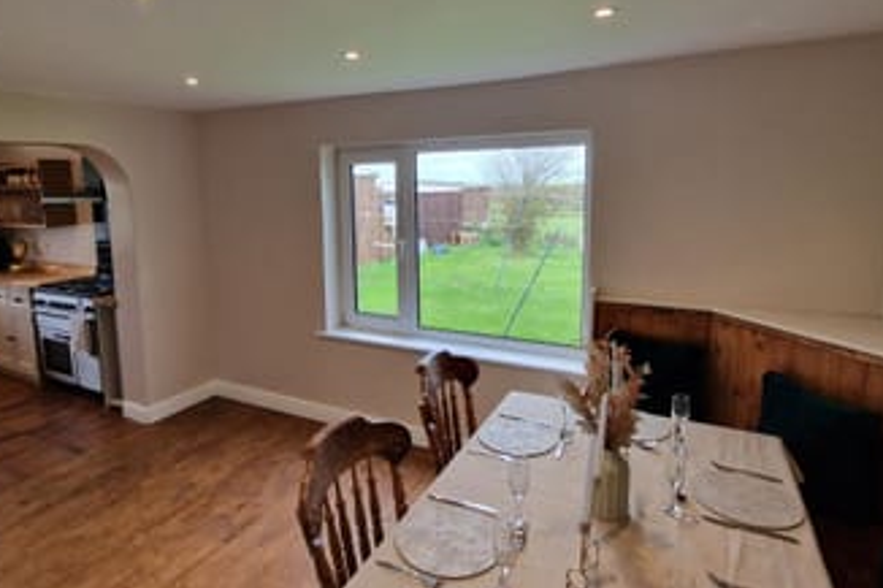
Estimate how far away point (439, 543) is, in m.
1.440
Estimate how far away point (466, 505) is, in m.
1.595
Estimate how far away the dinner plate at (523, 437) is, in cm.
199.8
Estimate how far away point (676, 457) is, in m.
1.581
